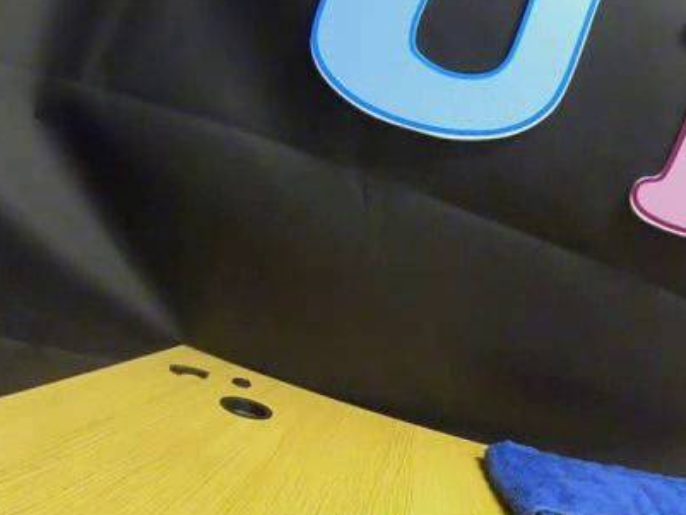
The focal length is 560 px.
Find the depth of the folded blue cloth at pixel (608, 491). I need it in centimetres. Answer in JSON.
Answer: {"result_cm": 46.5}
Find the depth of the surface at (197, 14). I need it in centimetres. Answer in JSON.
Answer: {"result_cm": 62.4}
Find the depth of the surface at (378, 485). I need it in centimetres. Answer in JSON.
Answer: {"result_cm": 45.2}
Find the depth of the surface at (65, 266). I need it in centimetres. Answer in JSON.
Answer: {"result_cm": 67.1}
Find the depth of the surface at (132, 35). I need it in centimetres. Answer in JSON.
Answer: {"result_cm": 62.6}
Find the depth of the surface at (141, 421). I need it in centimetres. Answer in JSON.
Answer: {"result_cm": 44.1}
